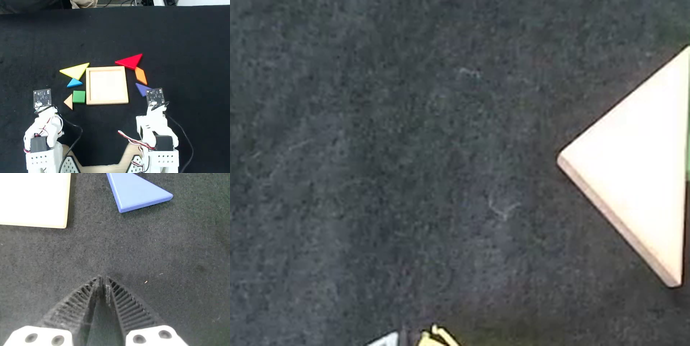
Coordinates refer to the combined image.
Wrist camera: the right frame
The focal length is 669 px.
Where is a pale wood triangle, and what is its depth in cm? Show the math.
Position in the image: (638, 169)
Endpoints: (558, 162), (684, 167)
Size in pixels = √((684 − 558)² + (167 − 162)²) = 126 px
Actual size ≈ 2.6 cm
Distance from the camera = focal length × actual size / size in pixels = 669 × 2.6 / 126 = 13.8 cm
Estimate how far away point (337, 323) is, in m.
0.137
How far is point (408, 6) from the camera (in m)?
0.142
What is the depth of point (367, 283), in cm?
13.8
